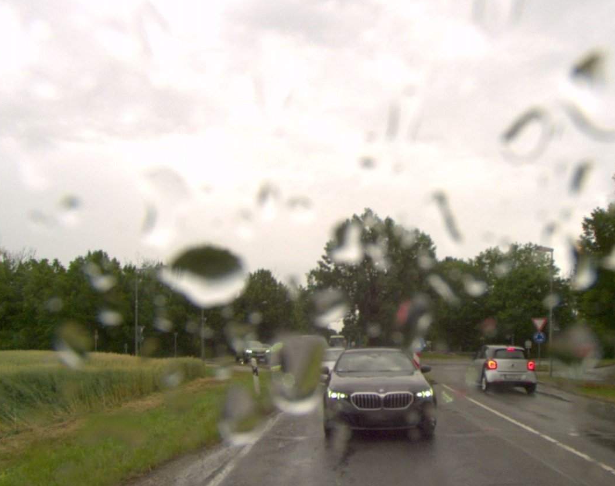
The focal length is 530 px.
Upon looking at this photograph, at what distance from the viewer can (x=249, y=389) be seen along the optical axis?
53.8 feet

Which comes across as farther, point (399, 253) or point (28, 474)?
point (399, 253)

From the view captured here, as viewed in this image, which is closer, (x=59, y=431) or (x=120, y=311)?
(x=59, y=431)

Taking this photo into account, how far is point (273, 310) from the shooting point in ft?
205

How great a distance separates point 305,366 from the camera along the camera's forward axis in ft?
83.8

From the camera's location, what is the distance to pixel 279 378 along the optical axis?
1945 centimetres

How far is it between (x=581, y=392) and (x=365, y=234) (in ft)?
89.7

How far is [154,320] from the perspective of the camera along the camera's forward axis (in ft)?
193

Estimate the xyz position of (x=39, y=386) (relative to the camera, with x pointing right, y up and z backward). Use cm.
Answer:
(-668, -363, -1335)

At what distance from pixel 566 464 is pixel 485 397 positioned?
8880 mm

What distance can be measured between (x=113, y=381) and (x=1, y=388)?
2.85 metres

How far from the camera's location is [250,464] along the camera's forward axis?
7.12 metres

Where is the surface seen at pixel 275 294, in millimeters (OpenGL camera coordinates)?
(-3595, -6400, -64390)

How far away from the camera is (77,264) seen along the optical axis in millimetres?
63205

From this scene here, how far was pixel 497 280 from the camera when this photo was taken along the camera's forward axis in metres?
64.0

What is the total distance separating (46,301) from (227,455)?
56356 mm

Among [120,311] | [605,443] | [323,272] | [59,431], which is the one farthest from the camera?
[120,311]

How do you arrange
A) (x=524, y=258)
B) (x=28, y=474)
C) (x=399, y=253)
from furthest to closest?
(x=524, y=258) → (x=399, y=253) → (x=28, y=474)

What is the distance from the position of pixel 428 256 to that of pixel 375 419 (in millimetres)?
39043

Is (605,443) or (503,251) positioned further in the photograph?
(503,251)

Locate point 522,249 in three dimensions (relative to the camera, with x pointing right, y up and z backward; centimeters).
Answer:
(2880, -86, -6963)

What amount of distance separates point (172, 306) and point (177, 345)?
7.70 metres

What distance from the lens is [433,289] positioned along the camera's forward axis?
4276 centimetres
